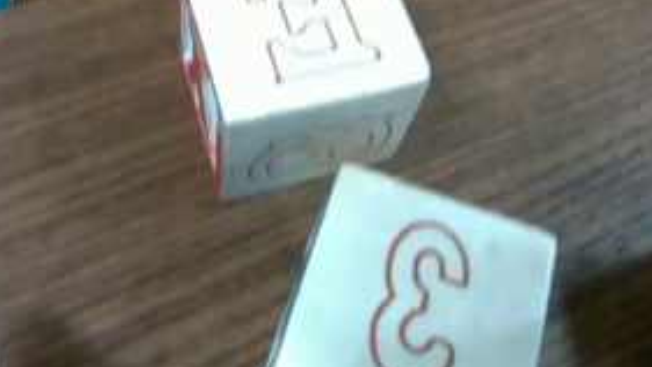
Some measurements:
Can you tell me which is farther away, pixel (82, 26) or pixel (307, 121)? pixel (82, 26)
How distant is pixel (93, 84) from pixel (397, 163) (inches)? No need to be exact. 2 in
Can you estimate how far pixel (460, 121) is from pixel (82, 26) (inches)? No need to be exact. 3 in
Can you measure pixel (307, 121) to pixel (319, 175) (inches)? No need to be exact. 1 in
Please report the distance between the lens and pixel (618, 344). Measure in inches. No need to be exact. 5 in
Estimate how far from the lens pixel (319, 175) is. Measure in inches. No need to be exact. 5 in
